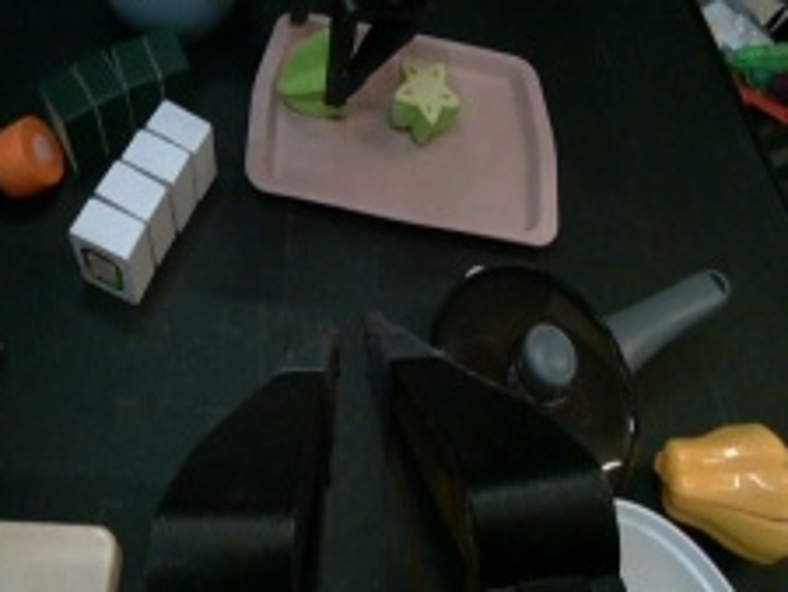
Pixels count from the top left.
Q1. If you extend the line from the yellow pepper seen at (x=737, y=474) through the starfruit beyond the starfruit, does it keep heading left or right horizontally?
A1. Left.

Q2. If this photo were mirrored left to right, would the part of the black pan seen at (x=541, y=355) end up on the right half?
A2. No.

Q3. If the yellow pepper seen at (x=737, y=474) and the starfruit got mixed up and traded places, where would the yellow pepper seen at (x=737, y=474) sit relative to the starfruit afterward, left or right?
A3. Left.

